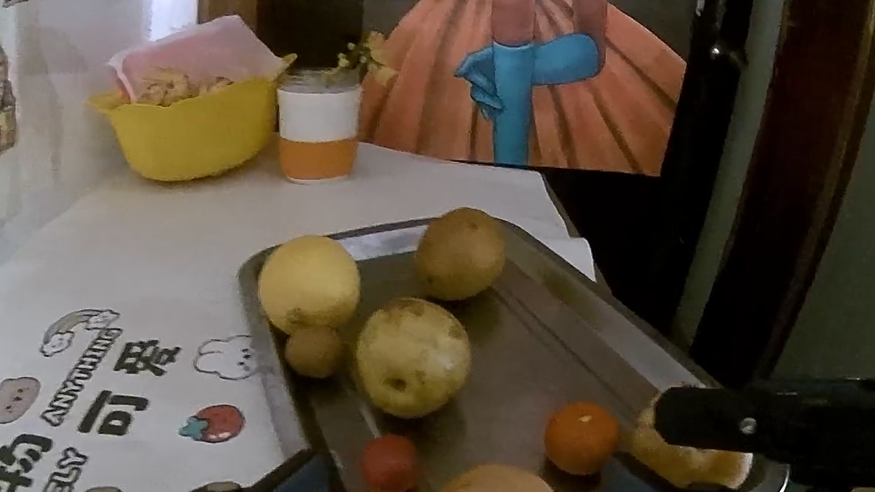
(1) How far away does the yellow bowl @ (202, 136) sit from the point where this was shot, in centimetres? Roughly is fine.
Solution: 44 cm
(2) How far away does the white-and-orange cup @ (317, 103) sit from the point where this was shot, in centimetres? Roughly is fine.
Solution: 46 cm
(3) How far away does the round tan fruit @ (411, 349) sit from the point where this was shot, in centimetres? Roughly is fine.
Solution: 22 cm
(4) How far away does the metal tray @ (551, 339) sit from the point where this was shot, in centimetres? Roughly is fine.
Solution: 31 cm
